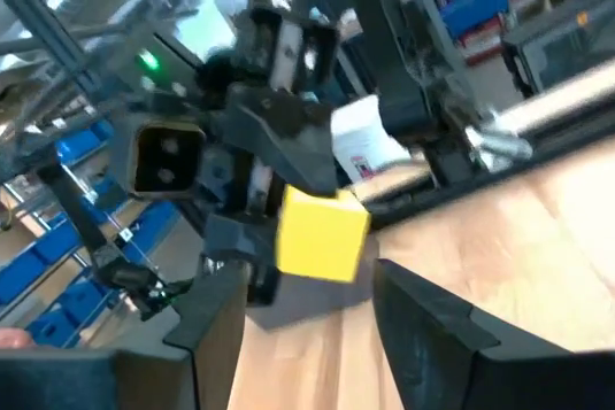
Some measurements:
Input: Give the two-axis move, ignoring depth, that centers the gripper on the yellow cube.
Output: right 0.3 in, then up 0.1 in
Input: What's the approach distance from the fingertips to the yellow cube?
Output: about 1.3 in
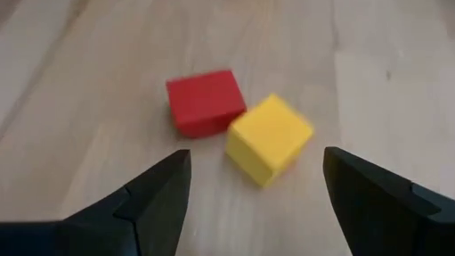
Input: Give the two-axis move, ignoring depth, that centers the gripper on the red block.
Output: left 0.8 in, then up 0.3 in
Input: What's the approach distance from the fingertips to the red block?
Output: about 1.9 in
